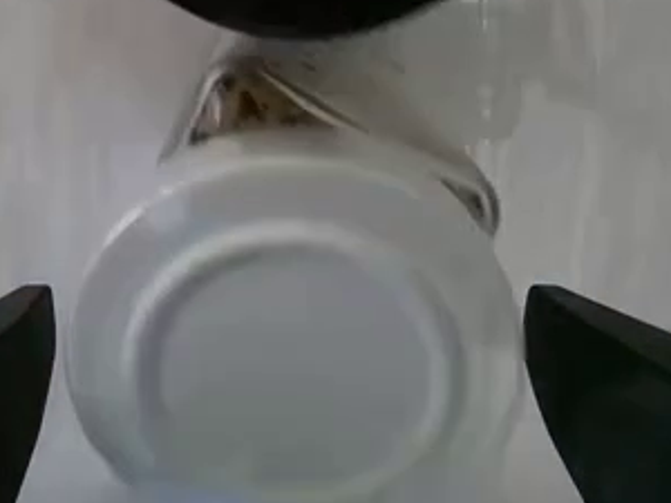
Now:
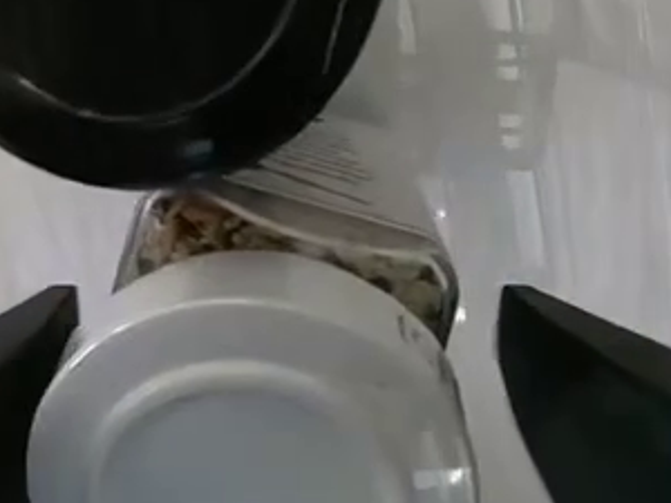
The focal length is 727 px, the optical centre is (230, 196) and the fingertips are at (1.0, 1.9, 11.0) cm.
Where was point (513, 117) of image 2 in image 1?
[489, 89]
